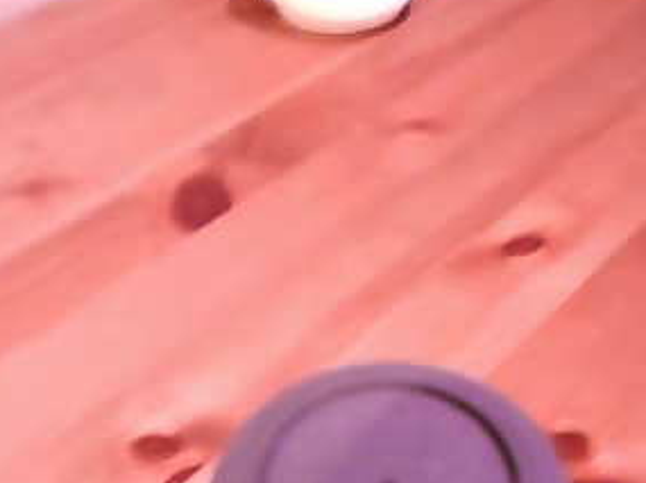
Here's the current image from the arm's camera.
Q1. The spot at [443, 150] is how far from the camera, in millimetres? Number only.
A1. 462

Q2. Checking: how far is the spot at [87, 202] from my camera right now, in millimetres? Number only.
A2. 440

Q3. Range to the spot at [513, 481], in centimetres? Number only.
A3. 9.4

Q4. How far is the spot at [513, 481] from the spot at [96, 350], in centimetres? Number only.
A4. 28.7

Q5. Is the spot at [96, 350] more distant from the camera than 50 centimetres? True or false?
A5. False.

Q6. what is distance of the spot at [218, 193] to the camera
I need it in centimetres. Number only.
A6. 44.2

